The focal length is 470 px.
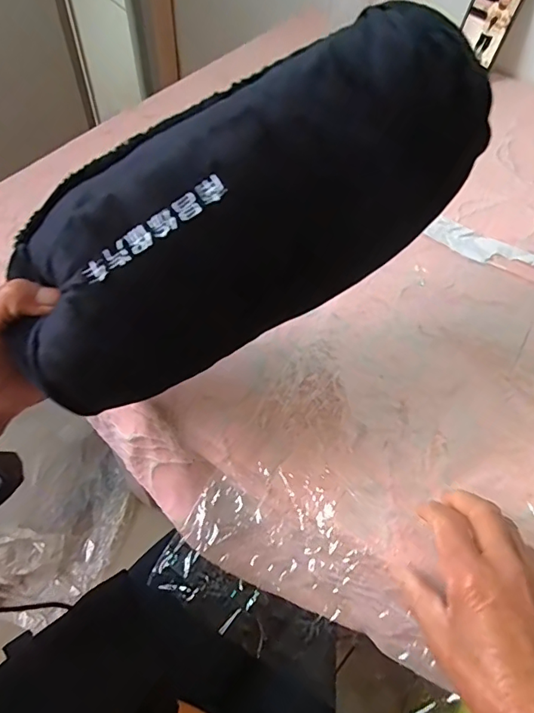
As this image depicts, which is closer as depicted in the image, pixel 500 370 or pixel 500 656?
pixel 500 656

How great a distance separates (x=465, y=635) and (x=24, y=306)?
31.1 centimetres

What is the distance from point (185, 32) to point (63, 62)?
0.966 feet

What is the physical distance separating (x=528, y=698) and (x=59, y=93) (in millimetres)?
1338

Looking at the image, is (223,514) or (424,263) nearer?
(223,514)

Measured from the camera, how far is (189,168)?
245 mm

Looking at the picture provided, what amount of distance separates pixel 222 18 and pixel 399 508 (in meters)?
1.210

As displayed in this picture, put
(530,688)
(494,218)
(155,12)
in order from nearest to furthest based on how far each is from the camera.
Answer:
(530,688)
(494,218)
(155,12)

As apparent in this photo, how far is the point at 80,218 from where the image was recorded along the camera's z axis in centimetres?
26.1

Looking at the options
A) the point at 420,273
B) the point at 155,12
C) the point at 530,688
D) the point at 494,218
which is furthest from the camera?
the point at 155,12

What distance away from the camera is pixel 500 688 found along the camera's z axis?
0.791 feet

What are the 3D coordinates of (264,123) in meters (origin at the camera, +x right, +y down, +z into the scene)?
(-0.001, -0.124, 0.247)

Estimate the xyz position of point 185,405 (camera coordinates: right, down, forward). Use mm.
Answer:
(-69, 42, 399)

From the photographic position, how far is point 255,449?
14.91 inches

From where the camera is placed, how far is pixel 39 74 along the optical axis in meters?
1.045

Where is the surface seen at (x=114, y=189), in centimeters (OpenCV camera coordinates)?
(-8.5, -9.3, 26.3)

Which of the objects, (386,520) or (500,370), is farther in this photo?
(500,370)

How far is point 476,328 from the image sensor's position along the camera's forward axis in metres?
0.453

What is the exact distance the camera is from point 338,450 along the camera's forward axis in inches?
14.97

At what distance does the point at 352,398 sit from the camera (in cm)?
40.5

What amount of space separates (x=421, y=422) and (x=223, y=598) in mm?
209

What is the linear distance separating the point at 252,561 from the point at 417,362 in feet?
0.741

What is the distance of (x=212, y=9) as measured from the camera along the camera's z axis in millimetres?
1082
